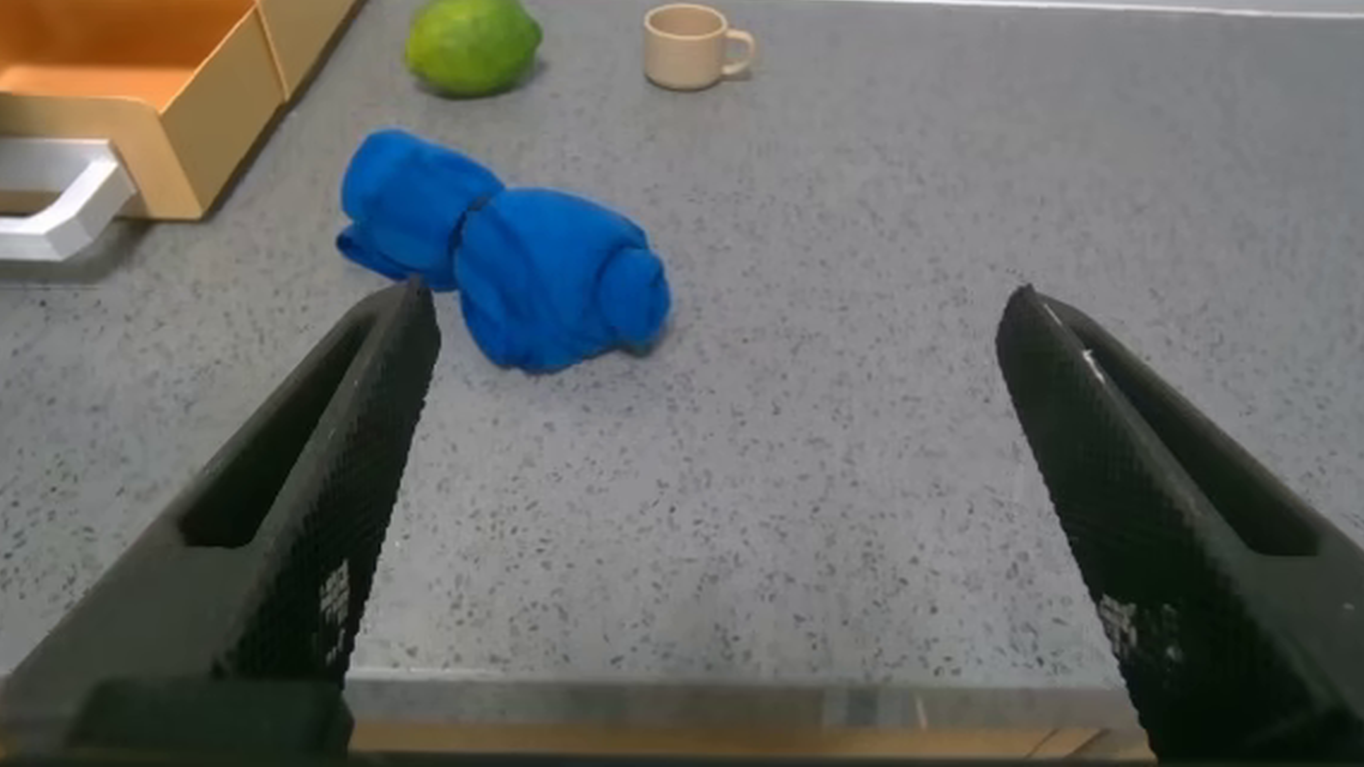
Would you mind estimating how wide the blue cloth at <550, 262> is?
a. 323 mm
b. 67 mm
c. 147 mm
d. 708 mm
b
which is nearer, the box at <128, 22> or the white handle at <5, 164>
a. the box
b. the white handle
b
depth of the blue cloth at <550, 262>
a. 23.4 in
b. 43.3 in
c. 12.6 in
c
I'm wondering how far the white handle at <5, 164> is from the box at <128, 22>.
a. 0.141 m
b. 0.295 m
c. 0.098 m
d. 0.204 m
a
